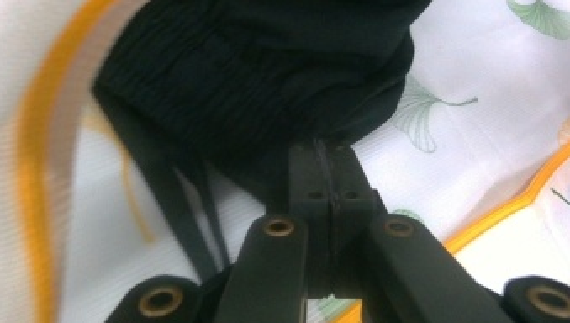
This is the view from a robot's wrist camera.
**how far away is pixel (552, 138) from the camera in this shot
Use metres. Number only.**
0.200

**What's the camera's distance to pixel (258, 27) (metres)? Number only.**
0.102

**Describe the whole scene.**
A close-up view looks past dark mechanical fingers towards a bunched black fabric item. Around it is pale fabric printed with green fan-shaped leaves and trimmed in orange-yellow. Part of the pale material on the left is close to the camera and blurred.

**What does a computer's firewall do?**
A firewall monitors network traffic and blocks connections that its rules don't allow.

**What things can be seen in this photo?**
A black gripper, a gathered black fabric item with straps or cords, and white fabric with a leaf print and orange-yellow edging are in view.

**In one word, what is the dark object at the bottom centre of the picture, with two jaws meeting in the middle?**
Gripper

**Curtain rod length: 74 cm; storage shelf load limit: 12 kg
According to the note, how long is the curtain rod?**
The curtain rod is 74 cm long.

